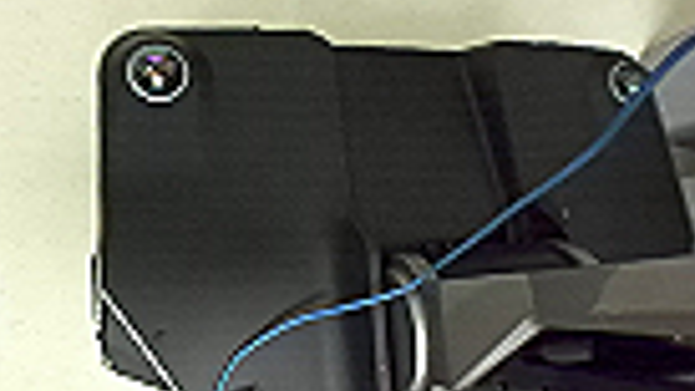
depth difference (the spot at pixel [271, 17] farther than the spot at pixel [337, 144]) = 330 mm
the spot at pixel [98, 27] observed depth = 685 mm
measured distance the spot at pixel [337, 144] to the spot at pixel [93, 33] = 485 mm
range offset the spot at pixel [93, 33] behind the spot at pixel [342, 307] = 294 mm
